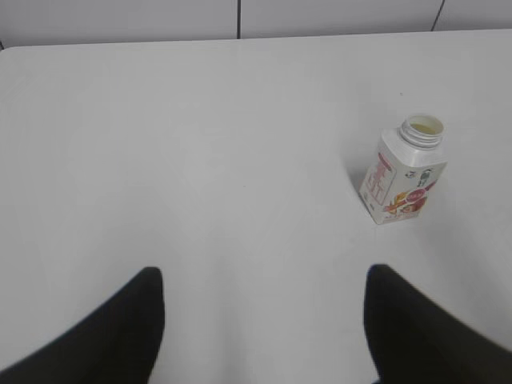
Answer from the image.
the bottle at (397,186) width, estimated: 2.3 inches
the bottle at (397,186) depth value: 14.9 inches
